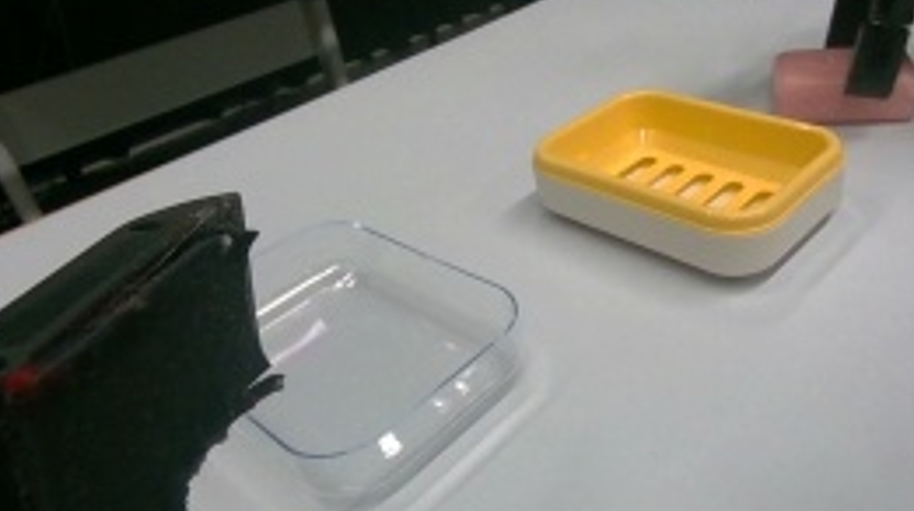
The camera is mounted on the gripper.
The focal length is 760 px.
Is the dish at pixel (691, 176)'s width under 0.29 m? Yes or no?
Yes.
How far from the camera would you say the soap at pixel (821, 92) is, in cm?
42 cm.
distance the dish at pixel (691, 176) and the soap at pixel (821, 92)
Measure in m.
0.10 m.
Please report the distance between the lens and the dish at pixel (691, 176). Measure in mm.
381 mm.
